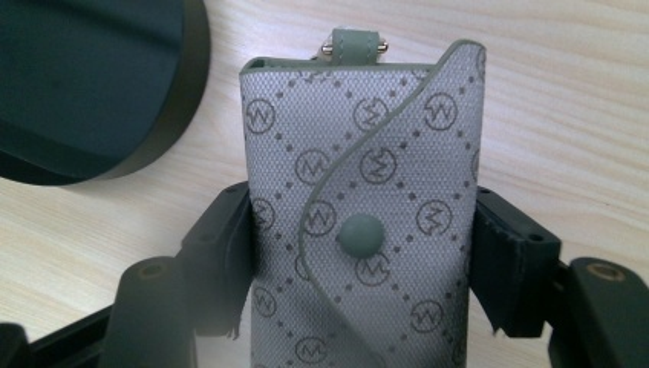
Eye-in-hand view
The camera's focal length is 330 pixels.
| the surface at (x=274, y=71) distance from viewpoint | 7 centimeters. |
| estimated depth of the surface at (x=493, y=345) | 18 centimeters. |
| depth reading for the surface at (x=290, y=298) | 8 centimeters. |
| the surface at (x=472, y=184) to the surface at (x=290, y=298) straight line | 5 centimeters. |
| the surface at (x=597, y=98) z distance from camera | 17 centimeters. |
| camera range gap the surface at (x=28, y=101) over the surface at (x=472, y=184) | 11 centimeters. |
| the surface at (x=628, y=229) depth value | 17 centimeters. |
